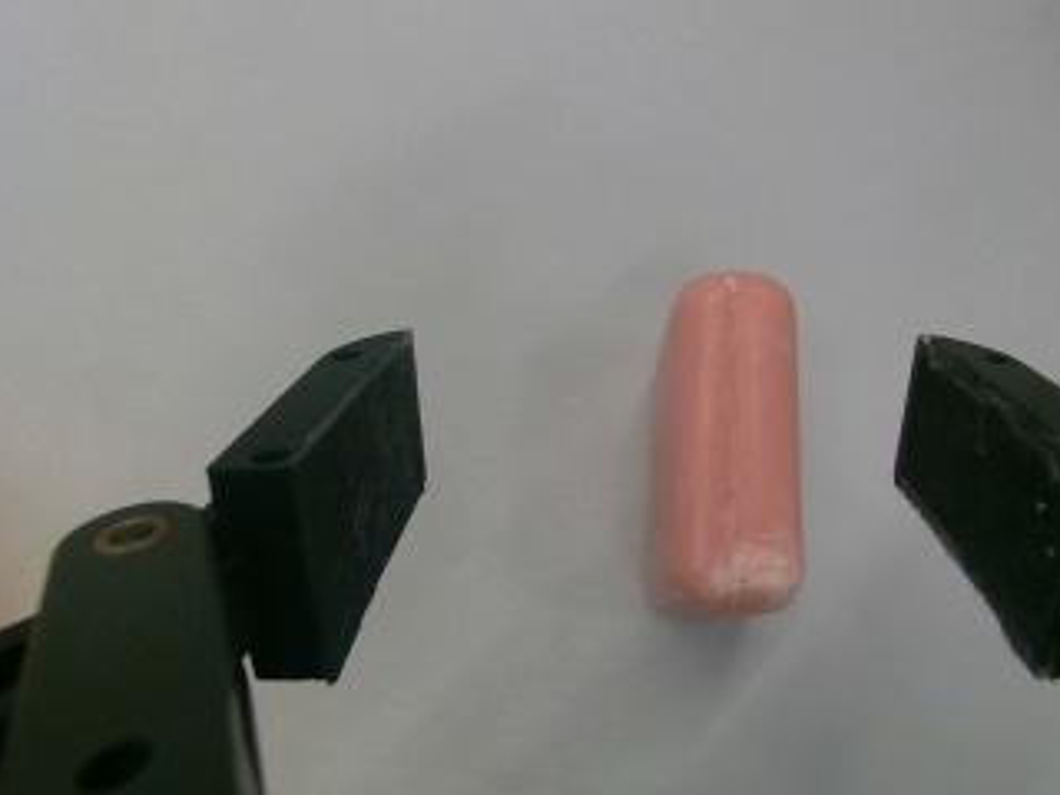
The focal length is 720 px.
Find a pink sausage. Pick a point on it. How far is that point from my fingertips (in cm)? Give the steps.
Where the fingertips would meet: at (648, 366), depth ≈ 10.8 cm
Pink sausage: at (727, 551), depth ≈ 14.6 cm
Forward = object depth - fingertip depth = 14.6 - 10.8 = 3.8 cm
Right of the fingertips ≈ 1.8 cm
Down from the fingertips ≈ 3.6 cm
Distance = sqrt(forward^2 + right^2 + down^2) = sqrt(3.8^2 + 1.8^2 + 3.6^2) = 5.5 cm
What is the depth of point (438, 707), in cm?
18.3
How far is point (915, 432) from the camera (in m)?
0.106
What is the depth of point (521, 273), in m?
0.226
